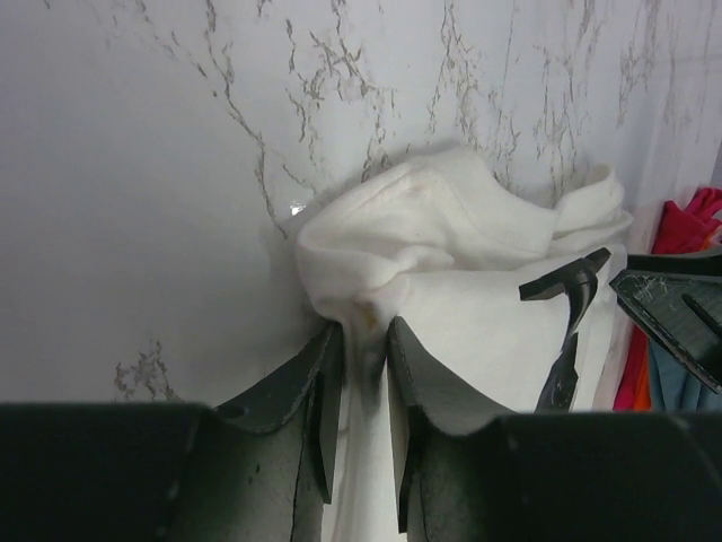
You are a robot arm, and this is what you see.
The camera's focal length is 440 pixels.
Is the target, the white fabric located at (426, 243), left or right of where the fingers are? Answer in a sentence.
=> I'm going with right.
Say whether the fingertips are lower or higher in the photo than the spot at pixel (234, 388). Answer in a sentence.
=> The fingertips are higher in the photo.
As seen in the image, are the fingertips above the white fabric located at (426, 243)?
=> No.
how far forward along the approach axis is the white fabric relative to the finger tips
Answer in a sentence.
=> That'd be 0.035 m.
